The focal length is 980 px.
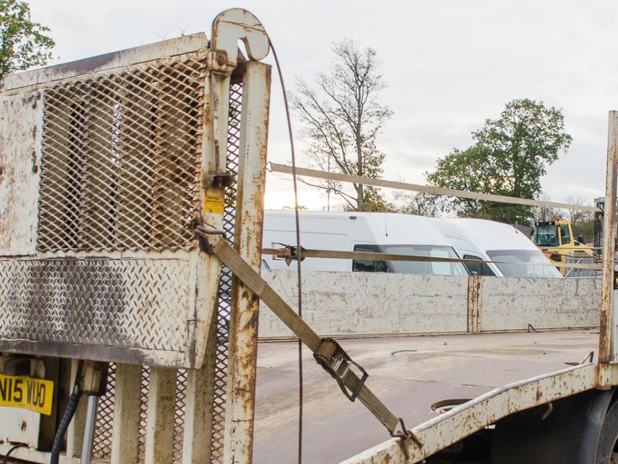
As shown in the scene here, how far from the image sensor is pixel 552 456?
15.4ft

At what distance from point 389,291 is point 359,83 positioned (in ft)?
87.9

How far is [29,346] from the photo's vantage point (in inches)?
151

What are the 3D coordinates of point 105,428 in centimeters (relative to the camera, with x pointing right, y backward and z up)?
(-80, -392, -78)

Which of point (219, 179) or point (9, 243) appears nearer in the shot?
point (219, 179)

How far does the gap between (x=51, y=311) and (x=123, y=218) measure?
490mm

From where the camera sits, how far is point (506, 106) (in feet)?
158

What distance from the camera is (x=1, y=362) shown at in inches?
165

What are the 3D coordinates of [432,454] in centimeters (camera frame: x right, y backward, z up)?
(52, -402, -93)

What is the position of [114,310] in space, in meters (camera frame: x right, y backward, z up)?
(-0.69, -3.56, -0.28)

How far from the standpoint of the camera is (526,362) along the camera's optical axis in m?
5.18

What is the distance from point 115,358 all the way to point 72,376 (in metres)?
0.49

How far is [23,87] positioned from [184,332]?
1.39 metres

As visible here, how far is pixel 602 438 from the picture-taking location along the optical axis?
4786 millimetres

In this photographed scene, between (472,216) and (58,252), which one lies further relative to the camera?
(472,216)

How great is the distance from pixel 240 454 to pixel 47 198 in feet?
4.30

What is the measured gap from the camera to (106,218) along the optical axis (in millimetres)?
3676

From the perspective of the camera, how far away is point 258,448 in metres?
4.03

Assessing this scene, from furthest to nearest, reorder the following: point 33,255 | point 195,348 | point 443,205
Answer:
point 443,205
point 33,255
point 195,348

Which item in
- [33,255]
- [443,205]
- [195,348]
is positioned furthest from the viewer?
[443,205]

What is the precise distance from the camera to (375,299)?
858 cm

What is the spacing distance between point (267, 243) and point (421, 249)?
2.53m
